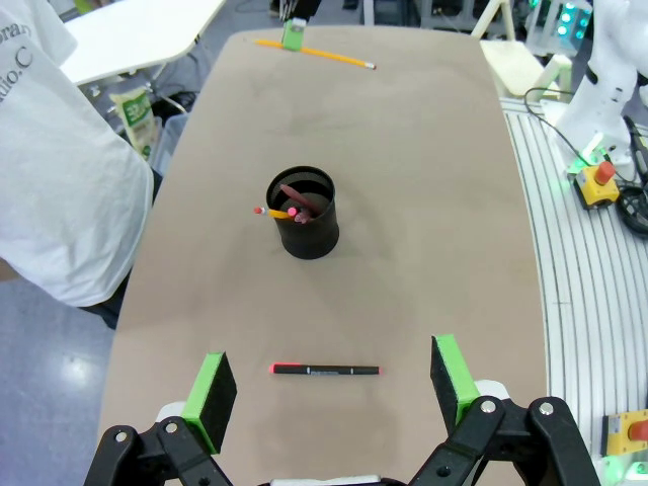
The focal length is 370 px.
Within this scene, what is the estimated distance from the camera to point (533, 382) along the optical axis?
0.399m

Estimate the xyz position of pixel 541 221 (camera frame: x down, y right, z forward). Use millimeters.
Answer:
(-59, 427, 645)

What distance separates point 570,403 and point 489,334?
0.853 ft

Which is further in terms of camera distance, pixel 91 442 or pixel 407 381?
pixel 91 442

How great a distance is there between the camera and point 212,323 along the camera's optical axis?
1.550 ft

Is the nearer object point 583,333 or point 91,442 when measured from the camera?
point 583,333

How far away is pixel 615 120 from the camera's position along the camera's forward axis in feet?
1.920

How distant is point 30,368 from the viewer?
1.403m

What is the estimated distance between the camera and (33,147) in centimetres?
39.7

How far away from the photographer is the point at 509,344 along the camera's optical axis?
1.395 feet

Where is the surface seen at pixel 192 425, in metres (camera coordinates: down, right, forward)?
(0.059, -0.045, 0.108)

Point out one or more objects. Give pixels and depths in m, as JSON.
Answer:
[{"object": "pencil", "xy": [275, 213], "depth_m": 0.406}, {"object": "reddish pen", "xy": [299, 195], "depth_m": 0.430}, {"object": "round black pen holder", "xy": [305, 228], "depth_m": 0.429}, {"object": "smooth tan table", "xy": [446, 203], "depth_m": 0.525}]

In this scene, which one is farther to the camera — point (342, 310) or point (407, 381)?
point (342, 310)

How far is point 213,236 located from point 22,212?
311mm

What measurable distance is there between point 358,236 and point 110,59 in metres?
0.913

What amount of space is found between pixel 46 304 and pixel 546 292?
7.043 ft

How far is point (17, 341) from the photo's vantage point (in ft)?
4.826

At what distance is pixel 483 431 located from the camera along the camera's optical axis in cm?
8.5
